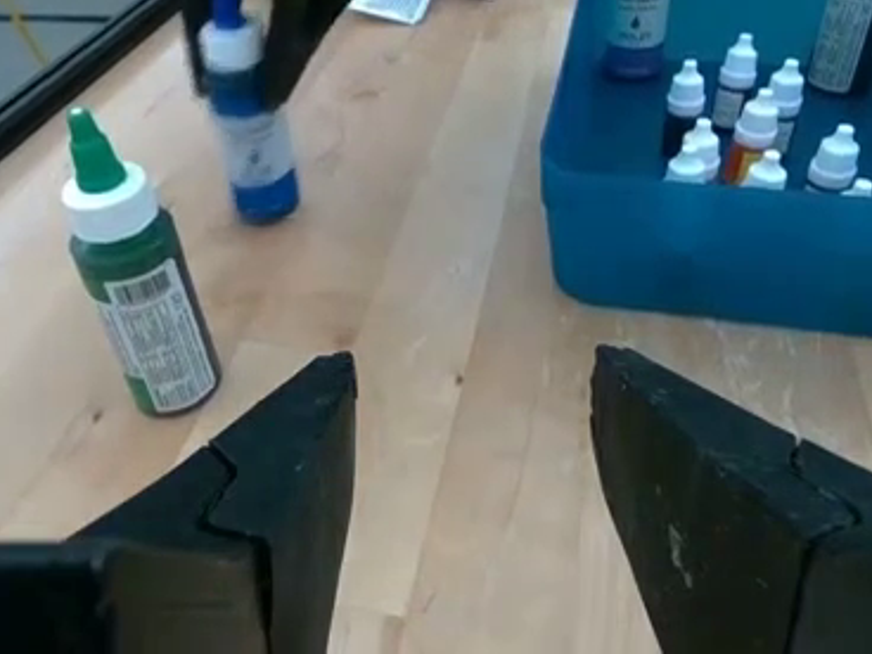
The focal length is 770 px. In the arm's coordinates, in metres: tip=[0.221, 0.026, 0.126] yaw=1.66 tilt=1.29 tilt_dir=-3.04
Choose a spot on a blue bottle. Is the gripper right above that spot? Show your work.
Blue bottle: pixel (254, 129)
Going straight down, the gripper lands: below the image
Gap right in the image ≈ -0.079 m
Gap up in the image ≈ 0.236 m
Image right, in the arm's axes = (cos(yaw), sin(yaw)) = (cos(1.66), sin(1.66)) = (-0.089, 0.996)
Image up, in the arm's axes = (-sin(yaw), cos(yaw)) = (-0.996, -0.089)
Move = gap right × image right + gap up × image up = -0.079 × (-0.089, 0.996) + 0.236 × (-0.996, -0.089) = (-0.228, -0.100) m
New position = tip + move = (0.221, 0.026) + (-0.228, -0.100) = (-0.007, -0.074) m
Length of the move = √((-0.228)² + (-0.100)²) = 0.249 m
Lined up (within 0.02 m)? 0.249 ≥ 0.02, so no
